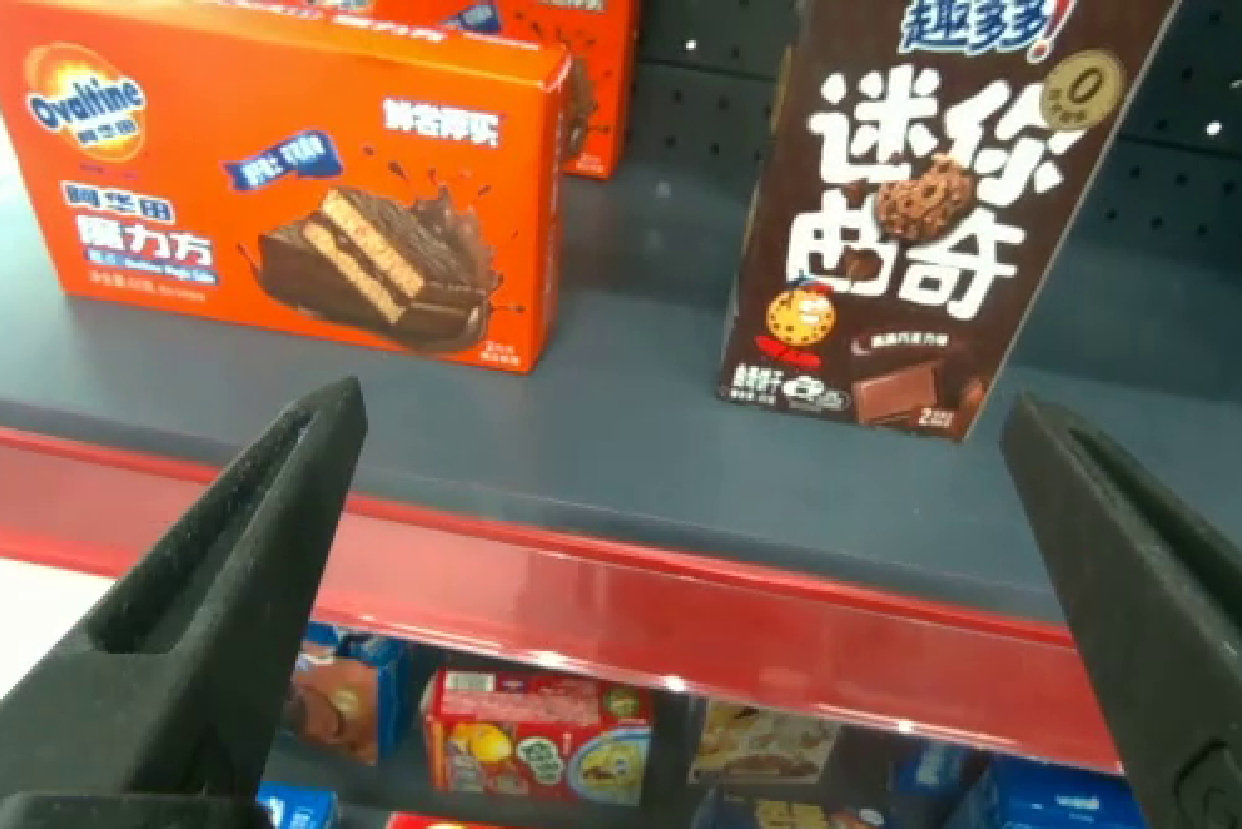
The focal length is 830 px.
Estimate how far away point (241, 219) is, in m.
0.264
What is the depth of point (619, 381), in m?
0.292
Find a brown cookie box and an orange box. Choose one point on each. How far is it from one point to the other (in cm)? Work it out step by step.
Brown cookie box: pixel (950, 116), depth ≈ 22.0 cm
Orange box: pixel (286, 159), depth ≈ 24.7 cm
Difference in the image plane ≈ 18.9 cm
Depth difference = 24.7 − 22.0 = 2.7 cm
Straight-line distance = √(difference in the image plane² + depth difference²) = √(18.9² + 2.7²) = 19.1 cm
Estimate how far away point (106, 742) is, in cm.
6.8
